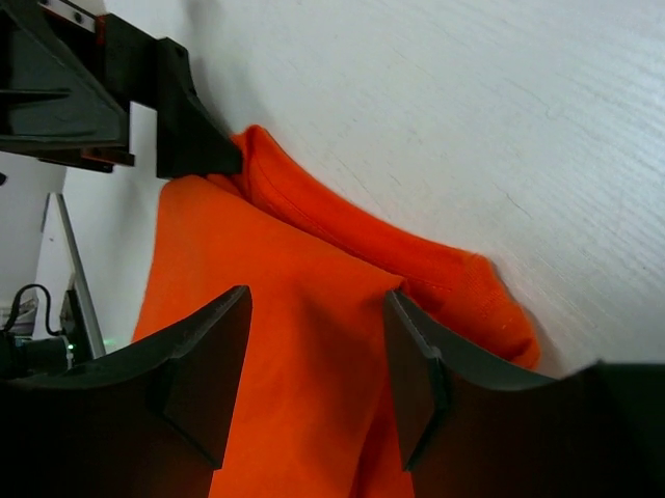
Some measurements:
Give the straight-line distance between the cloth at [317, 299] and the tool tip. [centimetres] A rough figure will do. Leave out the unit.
3

